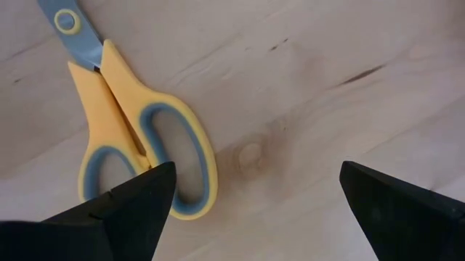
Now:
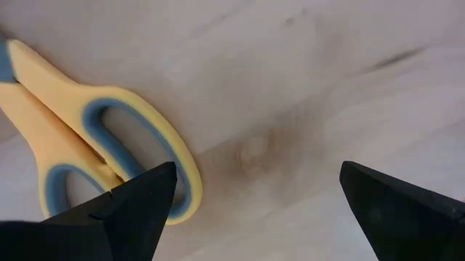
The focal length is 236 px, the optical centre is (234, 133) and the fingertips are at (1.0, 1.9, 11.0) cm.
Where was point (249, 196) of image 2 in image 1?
[249, 196]
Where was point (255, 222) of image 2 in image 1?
[255, 219]
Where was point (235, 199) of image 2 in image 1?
[238, 198]
